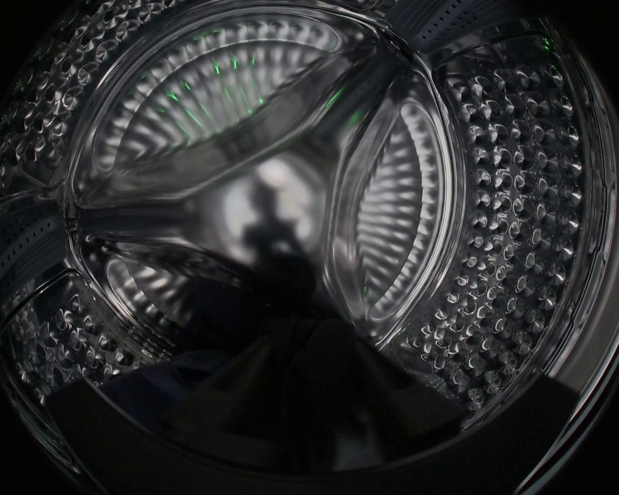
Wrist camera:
Please tell me the depth of pixel x=354, y=114 as seen from the camera. (Unit: cm) Digits only.
12.3
Please tell me the depth of pixel x=214, y=148 as seen from the camera. (Unit: cm) Digits only.
11.1
Please tell me the depth of pixel x=354, y=132 as seen from the camera. (Unit: cm) Digits only.
12.8
Please tell me the depth of pixel x=281, y=148 as seen from the camera. (Unit: cm) Digits only.
12.0
Please tell me the depth of pixel x=298, y=149 as seen from the camera. (Unit: cm) Digits only.
12.2
Please tell me the depth of pixel x=280, y=169 as seen from the camera. (Unit: cm) Digits only.
12.6
